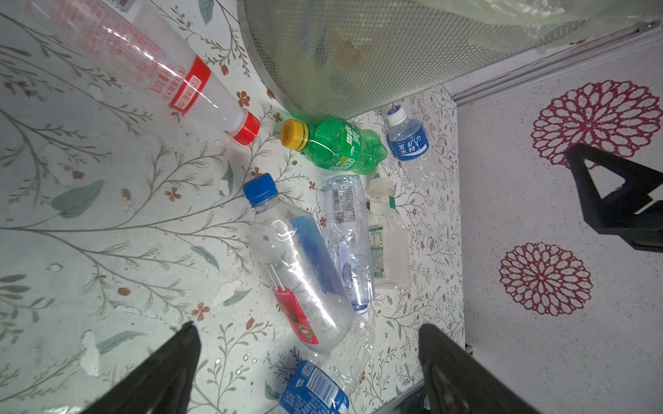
Determine which of the yellow cap at (295, 128) and the blue cap at (261, 187) is closer to the gripper's fingertips and name it.
A) the blue cap
B) the yellow cap
Answer: A
Please say whether the blue label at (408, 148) appears left or right of the red cap at (245, 137) in the photo.
A) right
B) left
Answer: A
To be at the blue label, must the green bottle go farther from the camera or closer to it?
A) farther
B) closer
Answer: A
Are the fingers to the left of the green bottle?
A) No
B) Yes
Answer: B
If the gripper picked up the blue label, would it bring it closer to the camera or farther from the camera to place it at the red cap at (245, 137)?
A) closer
B) farther
Answer: A
